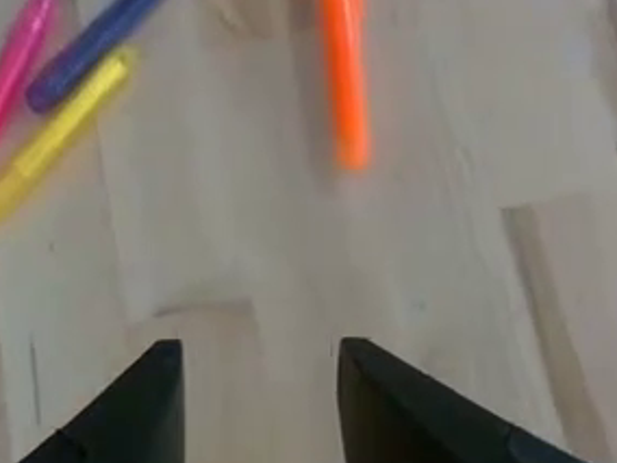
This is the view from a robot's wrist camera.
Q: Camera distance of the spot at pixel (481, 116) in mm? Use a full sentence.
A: Relative to the camera, the spot at pixel (481, 116) sits at a depth of 259 millimetres.
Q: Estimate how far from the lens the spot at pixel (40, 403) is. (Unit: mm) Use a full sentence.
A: The depth at the spot at pixel (40, 403) is 230 millimetres.
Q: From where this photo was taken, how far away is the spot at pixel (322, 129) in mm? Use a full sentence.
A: Looking through the camera, the spot at pixel (322, 129) is about 256 millimetres away.
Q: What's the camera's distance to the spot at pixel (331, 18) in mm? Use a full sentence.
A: From the look of it, the spot at pixel (331, 18) is 262 millimetres from the camera.
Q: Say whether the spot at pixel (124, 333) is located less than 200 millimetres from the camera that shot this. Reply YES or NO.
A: NO
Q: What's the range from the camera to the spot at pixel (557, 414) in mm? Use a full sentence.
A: The distance between the lens and the spot at pixel (557, 414) is 236 millimetres.
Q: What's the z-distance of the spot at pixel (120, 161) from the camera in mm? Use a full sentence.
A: From the lens, the spot at pixel (120, 161) is about 251 millimetres away.
